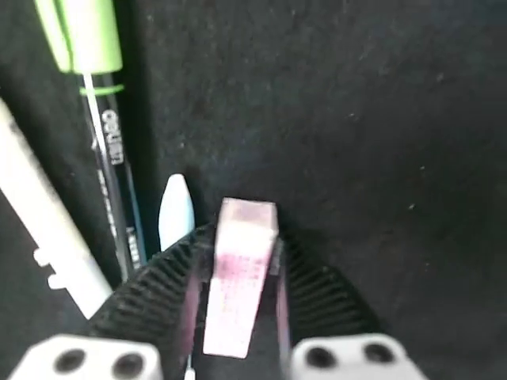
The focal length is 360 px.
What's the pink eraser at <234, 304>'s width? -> 0.018m
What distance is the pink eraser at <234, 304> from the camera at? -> 0.127m
